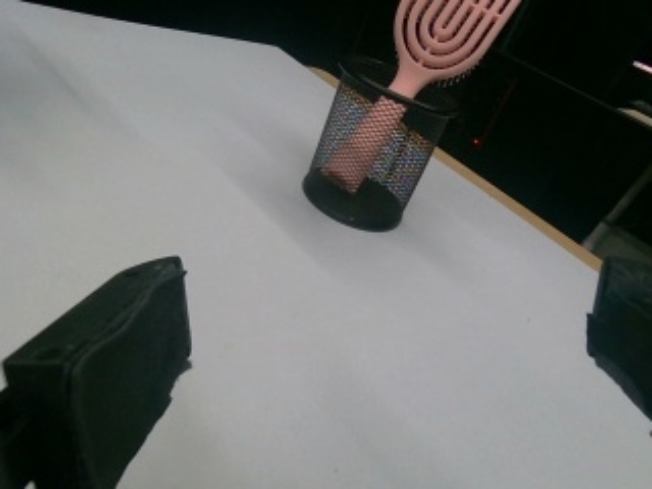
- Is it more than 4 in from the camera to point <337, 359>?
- yes
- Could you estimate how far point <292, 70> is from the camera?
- 23.6 in, roughly.
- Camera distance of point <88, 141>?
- It's 11.6 in away.
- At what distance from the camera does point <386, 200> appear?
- About 12.4 in from the camera.
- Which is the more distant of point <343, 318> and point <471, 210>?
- Point <471, 210> lies farther out.
